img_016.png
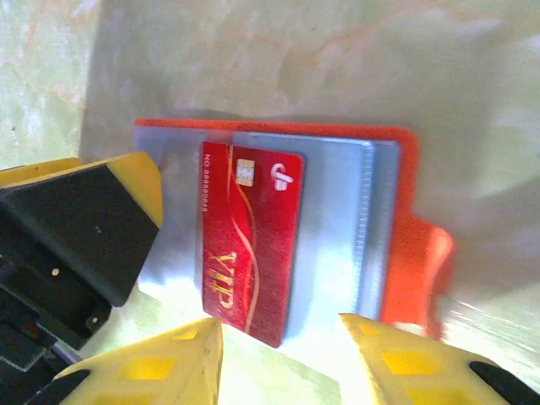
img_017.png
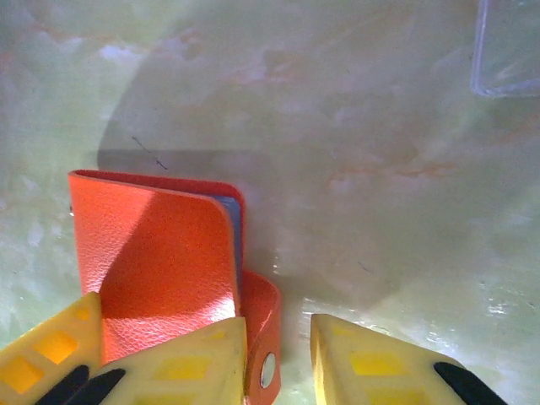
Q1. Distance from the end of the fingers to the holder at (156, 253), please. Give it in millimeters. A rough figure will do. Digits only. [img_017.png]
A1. 48

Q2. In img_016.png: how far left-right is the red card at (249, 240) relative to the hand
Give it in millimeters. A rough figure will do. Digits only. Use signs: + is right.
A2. -12

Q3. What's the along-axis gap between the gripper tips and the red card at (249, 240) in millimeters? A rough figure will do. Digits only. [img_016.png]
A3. 55

